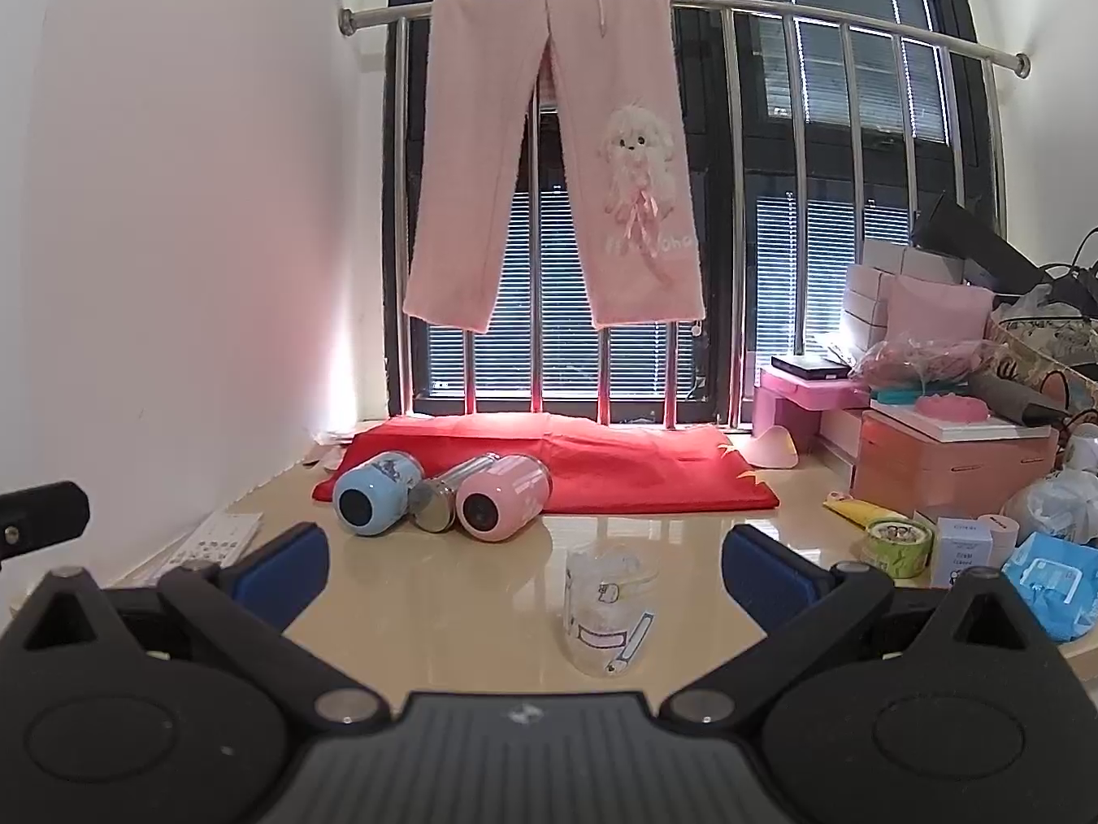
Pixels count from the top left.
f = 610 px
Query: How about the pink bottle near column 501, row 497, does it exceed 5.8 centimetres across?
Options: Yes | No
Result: Yes
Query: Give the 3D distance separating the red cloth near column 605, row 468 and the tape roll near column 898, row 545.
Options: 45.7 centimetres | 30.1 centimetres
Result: 45.7 centimetres
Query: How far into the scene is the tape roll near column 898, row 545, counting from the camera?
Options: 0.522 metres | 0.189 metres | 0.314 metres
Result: 0.522 metres
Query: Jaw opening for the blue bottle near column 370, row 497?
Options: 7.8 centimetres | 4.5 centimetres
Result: 7.8 centimetres
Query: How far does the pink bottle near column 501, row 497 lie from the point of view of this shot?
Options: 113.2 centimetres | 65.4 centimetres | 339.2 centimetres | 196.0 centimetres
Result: 65.4 centimetres
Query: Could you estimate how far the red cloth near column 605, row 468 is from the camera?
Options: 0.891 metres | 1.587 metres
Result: 0.891 metres
